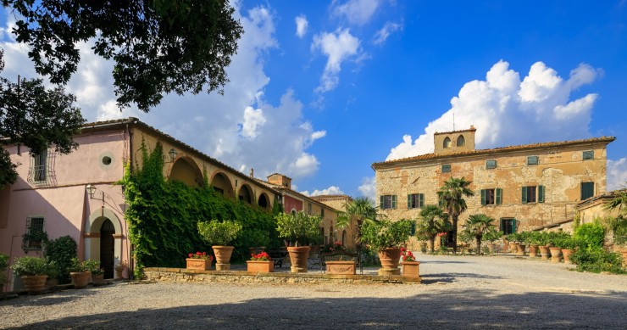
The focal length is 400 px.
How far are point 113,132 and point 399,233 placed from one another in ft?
34.6

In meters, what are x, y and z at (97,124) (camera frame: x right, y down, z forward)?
(-7.67, -1.45, 14.25)

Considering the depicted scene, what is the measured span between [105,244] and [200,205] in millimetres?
3888

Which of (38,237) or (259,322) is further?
(38,237)

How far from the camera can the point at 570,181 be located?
105 feet

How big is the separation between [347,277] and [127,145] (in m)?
8.84

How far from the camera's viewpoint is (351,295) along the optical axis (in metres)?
9.57

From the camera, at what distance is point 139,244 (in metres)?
13.7

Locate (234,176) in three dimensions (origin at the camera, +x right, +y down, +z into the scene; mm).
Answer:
(-4398, 659, 22234)

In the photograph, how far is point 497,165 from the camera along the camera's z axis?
34.8 meters

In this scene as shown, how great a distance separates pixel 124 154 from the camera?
14062mm

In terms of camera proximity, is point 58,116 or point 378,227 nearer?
point 58,116

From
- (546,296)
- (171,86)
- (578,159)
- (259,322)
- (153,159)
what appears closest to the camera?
(259,322)

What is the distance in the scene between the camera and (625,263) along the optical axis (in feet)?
54.3

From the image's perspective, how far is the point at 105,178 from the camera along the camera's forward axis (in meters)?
14.4

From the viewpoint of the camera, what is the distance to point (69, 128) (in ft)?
25.9

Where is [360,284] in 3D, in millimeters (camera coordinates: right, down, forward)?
(1338, 3398, 11391)

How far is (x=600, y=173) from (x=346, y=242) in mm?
25181

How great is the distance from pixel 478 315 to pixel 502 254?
2469 centimetres

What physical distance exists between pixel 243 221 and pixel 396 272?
11.8 m

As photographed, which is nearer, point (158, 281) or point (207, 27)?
point (207, 27)

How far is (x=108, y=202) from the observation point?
560 inches

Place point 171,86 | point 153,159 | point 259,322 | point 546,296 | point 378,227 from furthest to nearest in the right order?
point 153,159
point 378,227
point 546,296
point 171,86
point 259,322
